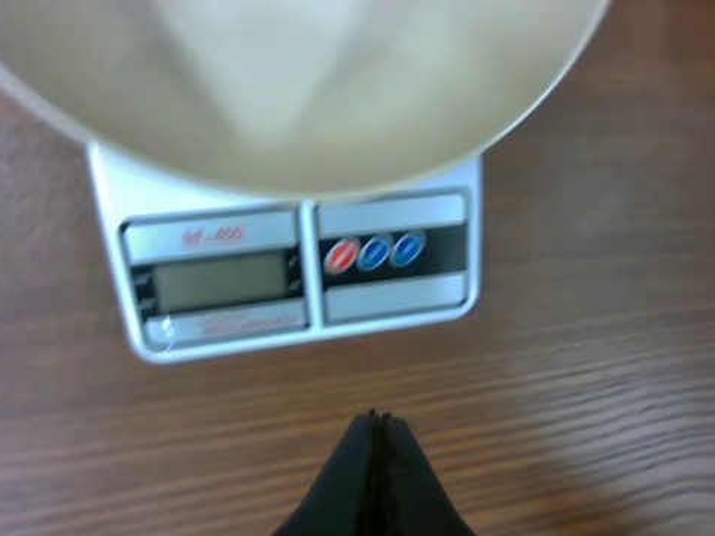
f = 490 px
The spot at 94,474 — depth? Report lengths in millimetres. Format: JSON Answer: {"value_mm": 225}
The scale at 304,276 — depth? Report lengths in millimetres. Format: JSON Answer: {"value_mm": 205}
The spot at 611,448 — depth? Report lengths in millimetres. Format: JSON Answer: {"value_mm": 273}
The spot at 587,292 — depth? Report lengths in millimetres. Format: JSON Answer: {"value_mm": 249}
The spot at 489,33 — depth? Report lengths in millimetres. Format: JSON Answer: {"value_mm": 150}
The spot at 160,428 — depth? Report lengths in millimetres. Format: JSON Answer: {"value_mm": 226}
